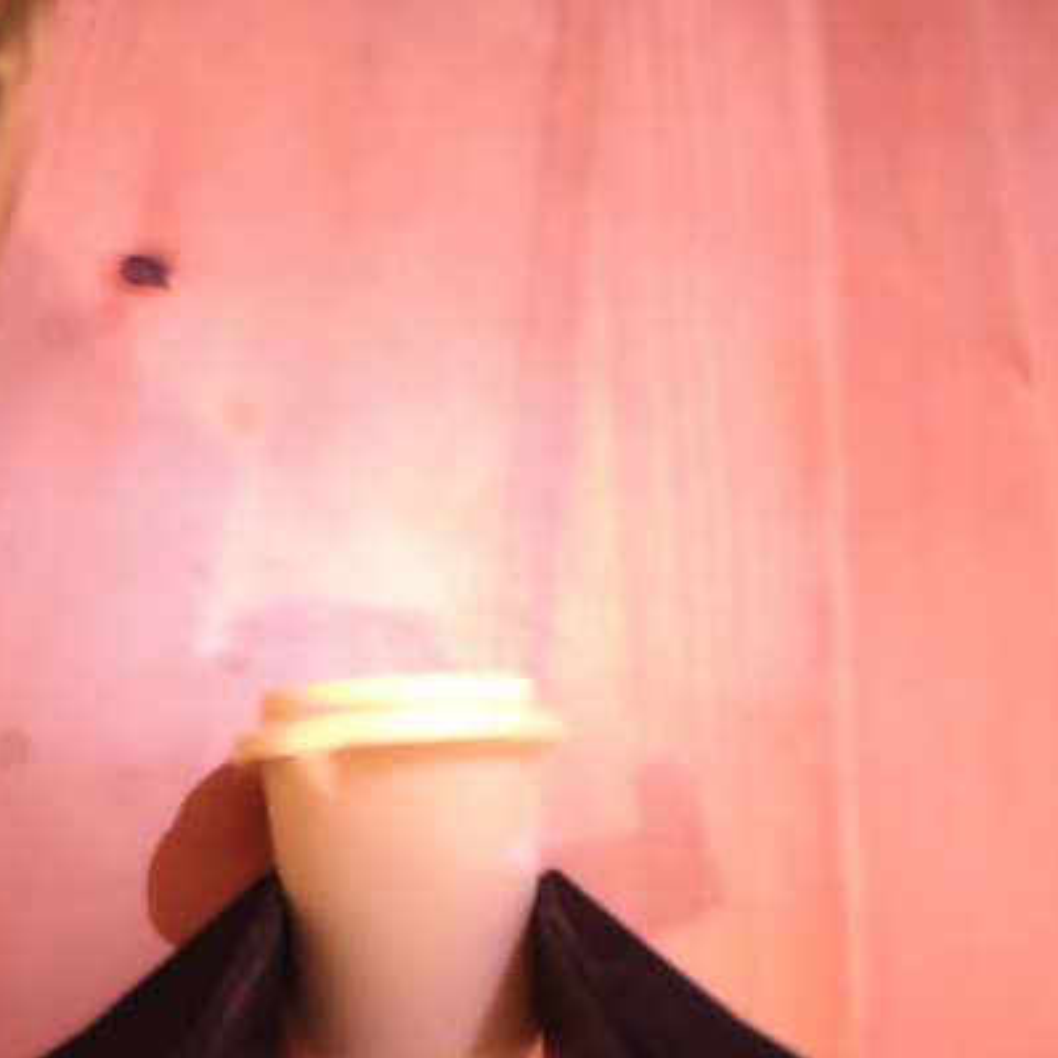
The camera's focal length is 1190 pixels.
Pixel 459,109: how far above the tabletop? 0 millimeters
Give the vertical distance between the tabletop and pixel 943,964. 0 millimeters
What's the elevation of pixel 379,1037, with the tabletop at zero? 28 millimeters
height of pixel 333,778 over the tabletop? 35 millimeters
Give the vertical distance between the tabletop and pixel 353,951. 29 millimeters
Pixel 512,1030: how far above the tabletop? 29 millimeters
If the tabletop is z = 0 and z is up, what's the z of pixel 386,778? 38 millimeters
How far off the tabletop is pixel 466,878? 36 millimeters
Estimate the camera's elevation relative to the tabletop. 138 millimeters
